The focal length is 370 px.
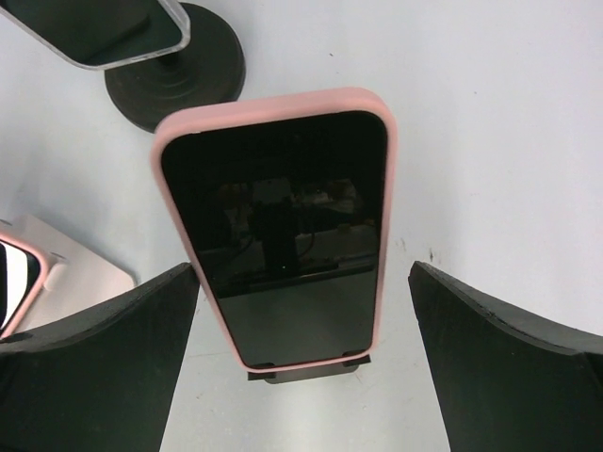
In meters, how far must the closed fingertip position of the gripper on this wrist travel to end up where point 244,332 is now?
0.050

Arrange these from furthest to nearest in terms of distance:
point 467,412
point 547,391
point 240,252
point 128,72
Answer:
point 128,72 > point 240,252 > point 467,412 > point 547,391

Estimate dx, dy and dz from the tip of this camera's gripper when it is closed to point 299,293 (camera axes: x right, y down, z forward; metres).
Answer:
(-0.002, 0.011, 0.010)

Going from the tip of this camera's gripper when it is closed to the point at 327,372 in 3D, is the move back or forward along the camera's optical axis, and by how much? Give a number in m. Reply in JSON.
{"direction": "forward", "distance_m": 0.108}

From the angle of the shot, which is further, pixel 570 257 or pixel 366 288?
pixel 570 257

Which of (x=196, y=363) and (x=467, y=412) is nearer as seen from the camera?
(x=467, y=412)

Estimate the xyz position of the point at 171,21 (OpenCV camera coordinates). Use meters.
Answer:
(-0.067, -0.103, 0.181)

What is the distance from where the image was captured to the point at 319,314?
17.2 centimetres

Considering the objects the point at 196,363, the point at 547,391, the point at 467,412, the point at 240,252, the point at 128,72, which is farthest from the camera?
the point at 128,72

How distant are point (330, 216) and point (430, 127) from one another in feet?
0.662

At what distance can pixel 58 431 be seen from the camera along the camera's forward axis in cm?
7.0

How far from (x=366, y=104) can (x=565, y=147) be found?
26.8 centimetres

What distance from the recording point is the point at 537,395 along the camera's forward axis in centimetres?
6.8

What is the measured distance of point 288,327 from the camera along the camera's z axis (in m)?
0.176

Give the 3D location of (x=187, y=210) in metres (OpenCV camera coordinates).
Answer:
(-0.039, -0.006, 0.121)

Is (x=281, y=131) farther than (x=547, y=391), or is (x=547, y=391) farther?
(x=281, y=131)

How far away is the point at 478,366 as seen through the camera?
0.301ft

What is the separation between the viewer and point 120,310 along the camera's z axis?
9.4 centimetres

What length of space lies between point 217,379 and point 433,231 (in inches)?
7.63

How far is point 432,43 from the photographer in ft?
1.007

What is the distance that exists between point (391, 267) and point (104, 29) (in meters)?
0.229

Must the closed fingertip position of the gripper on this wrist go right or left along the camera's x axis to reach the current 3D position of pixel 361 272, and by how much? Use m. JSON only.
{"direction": "right", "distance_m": 0.024}

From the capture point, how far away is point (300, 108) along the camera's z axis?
10.3 centimetres

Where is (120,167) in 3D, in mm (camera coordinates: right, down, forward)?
(-147, -49, 290)

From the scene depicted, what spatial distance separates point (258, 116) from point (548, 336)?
0.287 feet

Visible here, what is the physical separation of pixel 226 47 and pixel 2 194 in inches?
8.32

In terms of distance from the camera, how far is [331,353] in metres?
0.197
